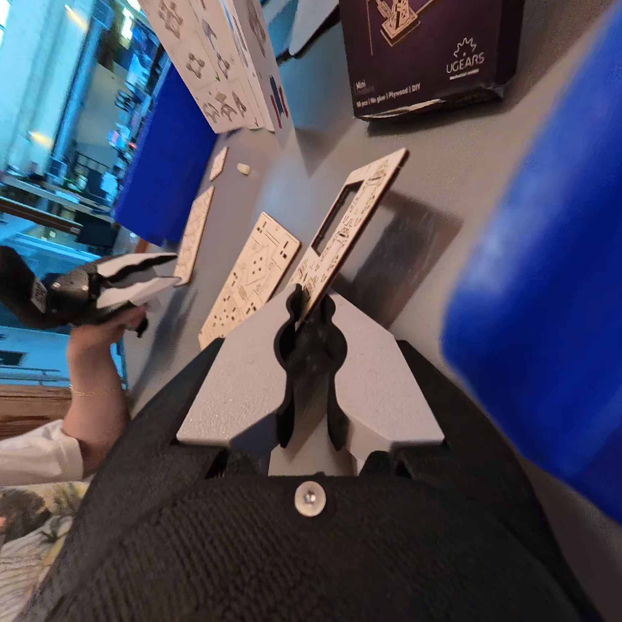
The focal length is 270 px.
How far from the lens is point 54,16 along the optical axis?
4.141 meters

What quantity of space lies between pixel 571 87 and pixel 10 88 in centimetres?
718.3

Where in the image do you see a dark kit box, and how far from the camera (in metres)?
[427, 50], 0.128 metres

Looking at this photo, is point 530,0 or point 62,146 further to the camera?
point 62,146

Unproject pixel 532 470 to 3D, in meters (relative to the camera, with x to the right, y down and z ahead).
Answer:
(0.072, 0.052, 0.088)

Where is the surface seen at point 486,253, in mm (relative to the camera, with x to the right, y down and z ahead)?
(74, -24, 114)

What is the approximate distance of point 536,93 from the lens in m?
0.115

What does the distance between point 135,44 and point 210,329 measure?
6.691 meters

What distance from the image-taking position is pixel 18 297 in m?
0.293

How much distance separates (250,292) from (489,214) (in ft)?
0.642

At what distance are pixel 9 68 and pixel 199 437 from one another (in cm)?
719.0

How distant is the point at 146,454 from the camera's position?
0.197 ft

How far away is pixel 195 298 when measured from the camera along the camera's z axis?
0.374 metres

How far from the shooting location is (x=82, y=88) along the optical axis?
459.1 cm

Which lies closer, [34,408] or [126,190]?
[126,190]

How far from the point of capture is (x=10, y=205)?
3.842 m

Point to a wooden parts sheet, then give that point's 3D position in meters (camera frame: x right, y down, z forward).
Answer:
[357, 220], at (0.020, -0.039, 0.116)

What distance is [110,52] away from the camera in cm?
454.0
